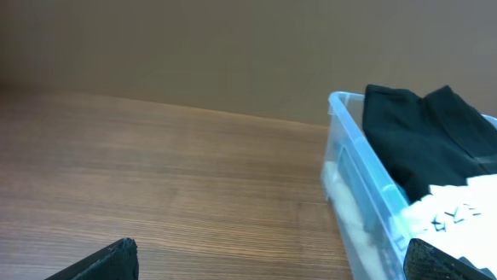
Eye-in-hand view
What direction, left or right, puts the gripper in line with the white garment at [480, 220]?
Right

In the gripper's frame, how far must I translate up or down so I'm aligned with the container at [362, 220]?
Down 12.1cm

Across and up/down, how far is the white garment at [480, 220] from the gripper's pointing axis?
Right 16.0cm, then down 6.6cm

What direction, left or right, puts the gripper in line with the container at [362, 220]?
Right

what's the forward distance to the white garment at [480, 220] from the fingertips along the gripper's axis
9.6cm

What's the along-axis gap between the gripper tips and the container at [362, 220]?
16.3cm

